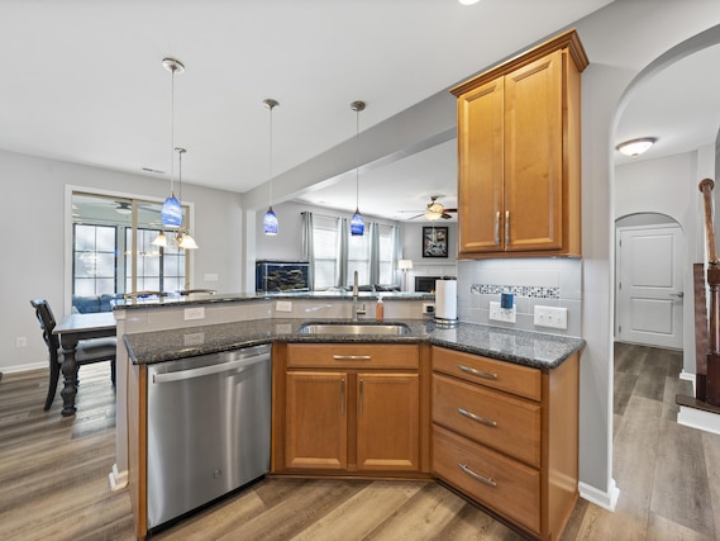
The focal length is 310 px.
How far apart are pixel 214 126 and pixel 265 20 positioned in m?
1.65

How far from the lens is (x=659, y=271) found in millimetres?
5086

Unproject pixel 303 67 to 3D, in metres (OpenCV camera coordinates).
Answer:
(-0.42, -1.47, 2.27)

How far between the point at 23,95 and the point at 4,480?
294 cm

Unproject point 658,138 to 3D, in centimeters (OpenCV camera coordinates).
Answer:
(345, -152, 368)

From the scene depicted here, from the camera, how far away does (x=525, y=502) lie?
146cm

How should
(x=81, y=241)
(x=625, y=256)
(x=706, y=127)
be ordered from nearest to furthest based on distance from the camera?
(x=706, y=127)
(x=81, y=241)
(x=625, y=256)

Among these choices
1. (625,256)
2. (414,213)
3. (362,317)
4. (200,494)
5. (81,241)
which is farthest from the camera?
(414,213)

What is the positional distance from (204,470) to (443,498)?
4.30ft

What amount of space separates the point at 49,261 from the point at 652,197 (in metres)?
8.23

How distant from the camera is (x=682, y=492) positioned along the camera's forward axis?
1821 mm

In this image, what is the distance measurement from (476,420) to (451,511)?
1.71 ft

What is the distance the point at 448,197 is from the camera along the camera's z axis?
6.26 metres

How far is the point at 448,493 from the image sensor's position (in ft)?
5.93

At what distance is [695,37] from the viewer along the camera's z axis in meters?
1.51

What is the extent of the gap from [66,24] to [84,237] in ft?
12.1

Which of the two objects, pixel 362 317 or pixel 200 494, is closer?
pixel 200 494

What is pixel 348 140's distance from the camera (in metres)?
3.50

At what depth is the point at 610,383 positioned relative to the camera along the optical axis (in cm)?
173

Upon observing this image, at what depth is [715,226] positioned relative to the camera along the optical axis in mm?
4056

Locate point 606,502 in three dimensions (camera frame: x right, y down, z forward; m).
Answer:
(1.32, 1.24, 1.70)

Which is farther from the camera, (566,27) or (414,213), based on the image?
(414,213)

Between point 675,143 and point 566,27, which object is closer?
point 566,27
